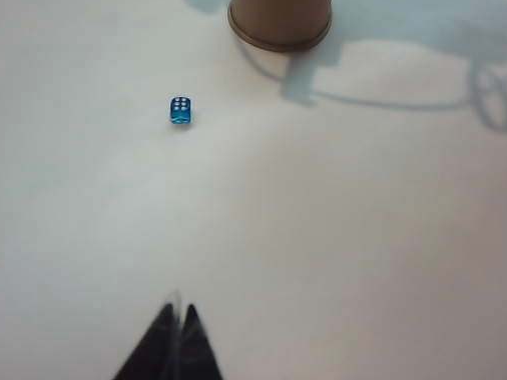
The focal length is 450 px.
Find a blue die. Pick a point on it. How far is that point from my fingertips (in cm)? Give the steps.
Where the fingertips would meet: pixel (177, 323), depth: about 9.5 cm
Blue die: pixel (180, 104), depth: about 26.2 cm
Ahead = object depth - fingertip depth = 26.2 - 9.5 = 16.7 cm
Right of the fingertips: about -1.5 cm
Down from the fingertips: about -5.9 cm
Distance = sqrt(ahead^2 + right^2 + down^2) = sqrt(16.7^2 + (-1.5)^2 + (-5.9)^2) = 17.8 cm
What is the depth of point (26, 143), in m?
0.258
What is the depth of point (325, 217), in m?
0.236
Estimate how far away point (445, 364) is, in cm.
19.8
